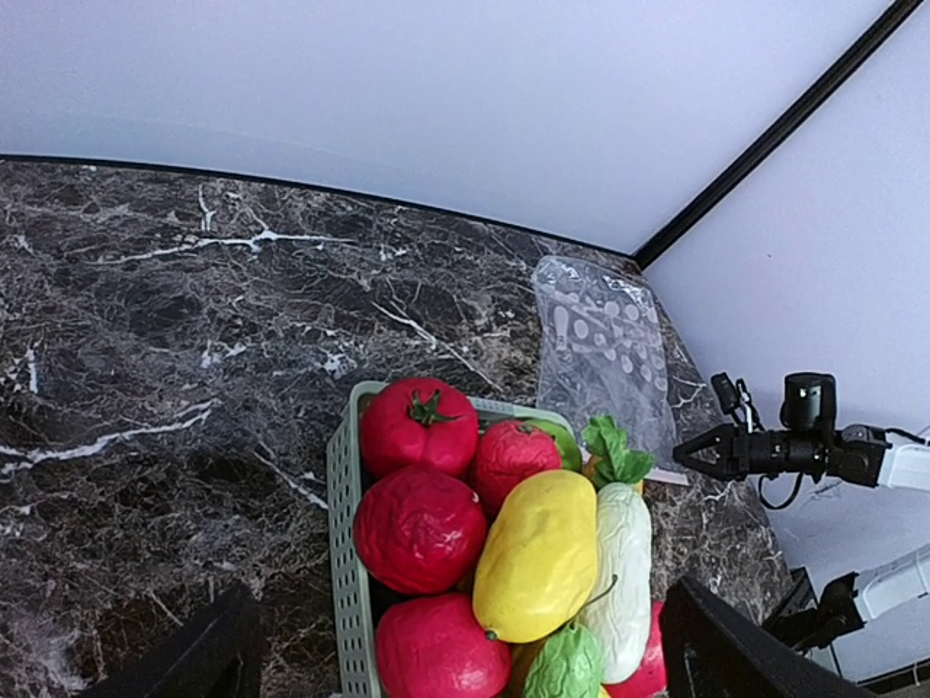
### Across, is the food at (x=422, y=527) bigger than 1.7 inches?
yes

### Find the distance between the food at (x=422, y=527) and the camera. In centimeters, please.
roughly 24.2 centimeters

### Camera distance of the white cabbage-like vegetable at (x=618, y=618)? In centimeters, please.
roughly 24.1 centimeters

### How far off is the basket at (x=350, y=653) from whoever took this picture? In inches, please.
roughly 10.9 inches

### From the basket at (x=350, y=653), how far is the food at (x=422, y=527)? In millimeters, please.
roughly 123 millimeters

